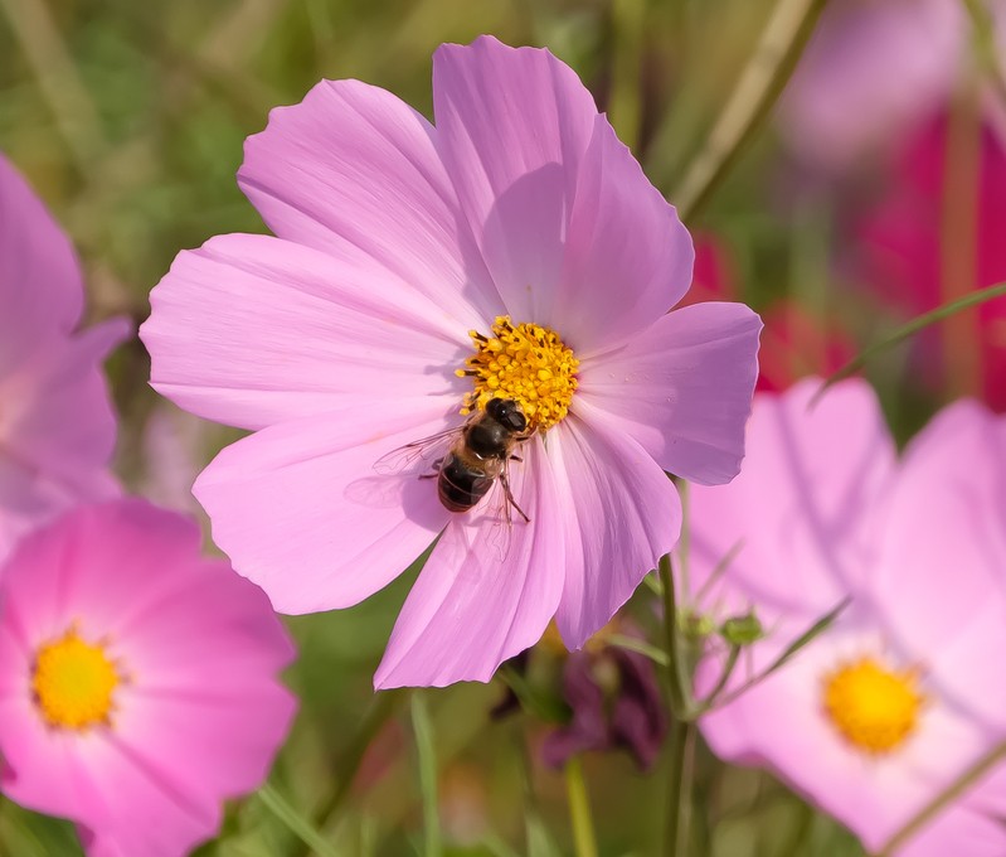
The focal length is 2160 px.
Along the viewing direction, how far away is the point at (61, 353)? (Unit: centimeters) The depth is 25.3 centimeters.
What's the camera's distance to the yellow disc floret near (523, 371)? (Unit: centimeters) 23.5 centimeters from the camera.
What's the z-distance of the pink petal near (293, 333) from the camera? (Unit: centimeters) It's 22.8 centimeters away.
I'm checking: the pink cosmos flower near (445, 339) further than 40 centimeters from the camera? nope
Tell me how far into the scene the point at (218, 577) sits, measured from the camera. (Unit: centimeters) Estimated at 24.6 centimeters.
